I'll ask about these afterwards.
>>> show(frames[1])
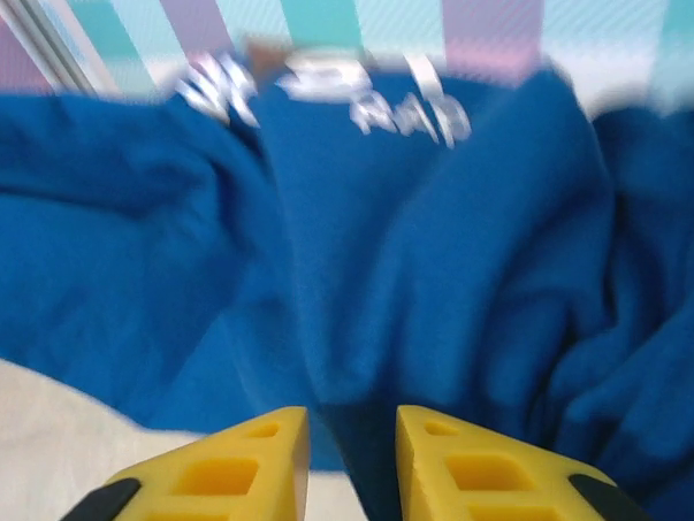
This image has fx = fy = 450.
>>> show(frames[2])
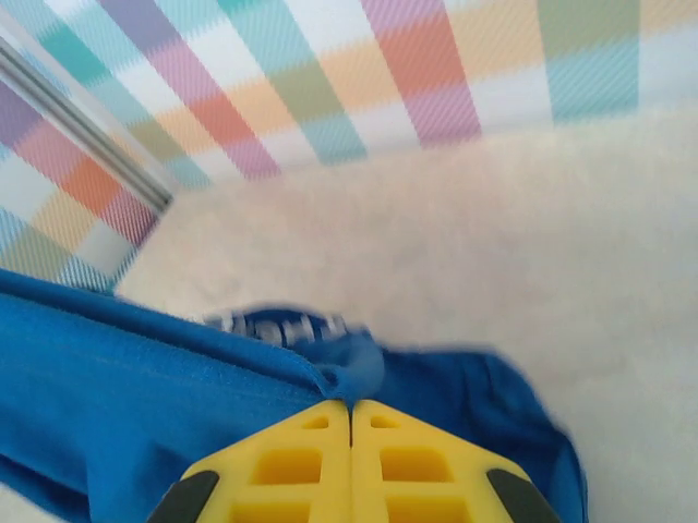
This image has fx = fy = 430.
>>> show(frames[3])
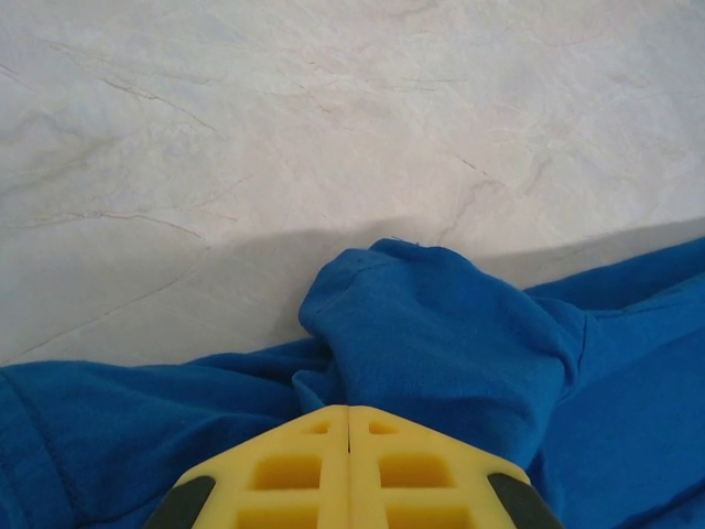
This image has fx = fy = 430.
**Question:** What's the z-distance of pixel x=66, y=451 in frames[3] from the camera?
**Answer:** Roughly 140 mm

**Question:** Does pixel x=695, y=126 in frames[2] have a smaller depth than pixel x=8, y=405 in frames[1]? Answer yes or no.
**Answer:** Yes

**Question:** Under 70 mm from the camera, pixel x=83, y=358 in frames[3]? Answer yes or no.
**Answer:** No

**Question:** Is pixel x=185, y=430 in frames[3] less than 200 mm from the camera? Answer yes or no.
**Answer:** Yes

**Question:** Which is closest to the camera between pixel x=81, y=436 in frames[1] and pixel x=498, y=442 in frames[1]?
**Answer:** Pixel x=498, y=442 in frames[1]

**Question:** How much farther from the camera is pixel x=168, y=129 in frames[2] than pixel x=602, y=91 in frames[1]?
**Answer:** 355 mm

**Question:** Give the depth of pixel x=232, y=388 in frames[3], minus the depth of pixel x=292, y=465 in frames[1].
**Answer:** 92 mm

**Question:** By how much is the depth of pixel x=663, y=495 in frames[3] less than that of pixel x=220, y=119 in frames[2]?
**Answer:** 459 mm

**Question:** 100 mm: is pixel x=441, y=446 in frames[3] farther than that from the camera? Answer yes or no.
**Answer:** No

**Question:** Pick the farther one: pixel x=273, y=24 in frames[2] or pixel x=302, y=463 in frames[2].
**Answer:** Pixel x=273, y=24 in frames[2]

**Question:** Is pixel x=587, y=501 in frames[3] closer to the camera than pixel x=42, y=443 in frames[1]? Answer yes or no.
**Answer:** Yes

